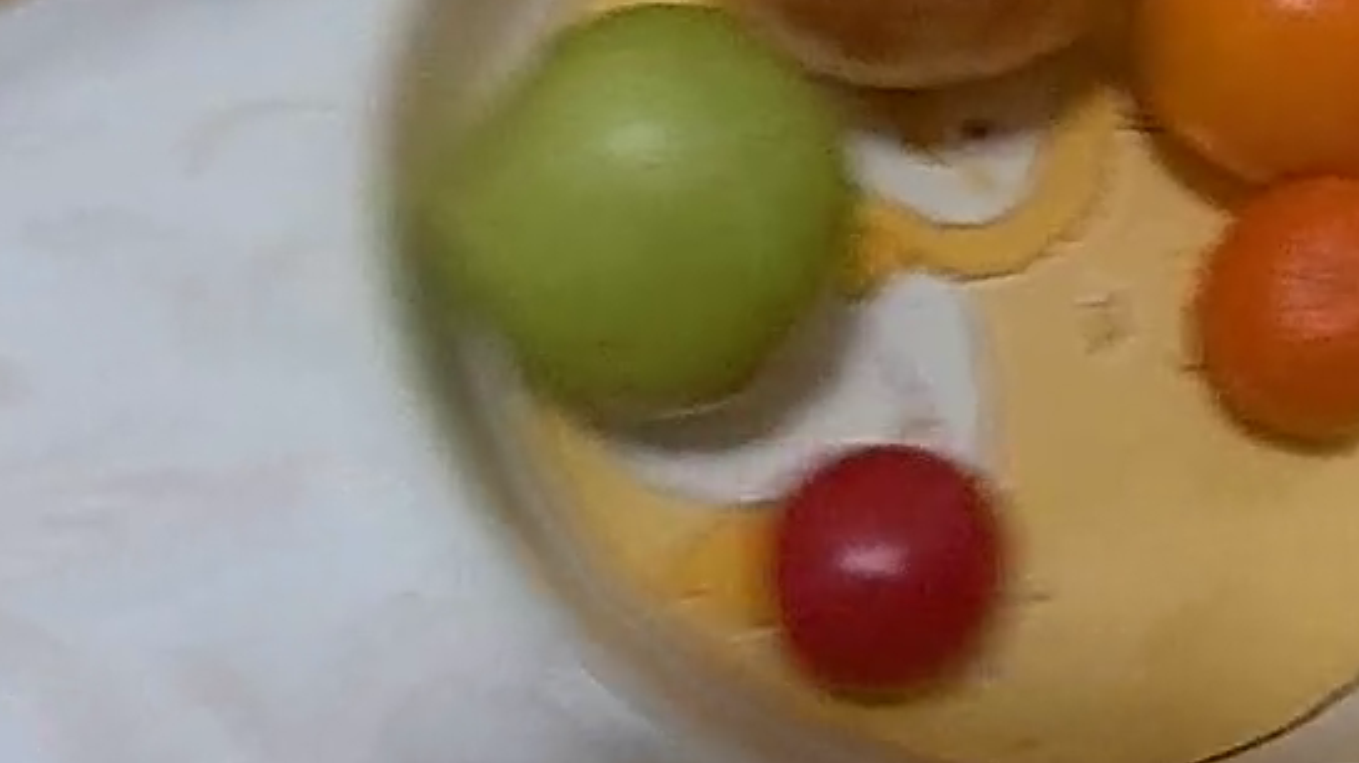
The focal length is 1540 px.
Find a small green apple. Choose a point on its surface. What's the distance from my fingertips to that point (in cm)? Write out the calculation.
Where the fingertips would meet: at (608, 736), depth ≈ 13.1 cm
Small green apple: at (642, 220), depth ≈ 17.6 cm
Forward = object depth − fingertip depth = 17.6 − 13.1 = 4.5 cm
Right of the fingertips ≈ 0.4 cm
Down from the fingertips ≈ -4.8 cm
Straight-line distance = √(forward² + right² + down²) = √(4.5² + 0.4² + (-4.8)²) = 6.6 cm
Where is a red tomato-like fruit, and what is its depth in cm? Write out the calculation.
Pixel: (891, 557)
Opposite edges: (887, 445), (887, 694)
Span in the image = 694 − 445 = 249 px
Real span ≈ 3.1 cm
Depth = focal length × real span ÷ span in the image = 1540 × 3.1 ÷ 249 = 19.2 cm
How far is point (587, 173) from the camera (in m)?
0.175
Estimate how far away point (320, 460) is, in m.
0.215
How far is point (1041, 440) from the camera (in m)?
0.214
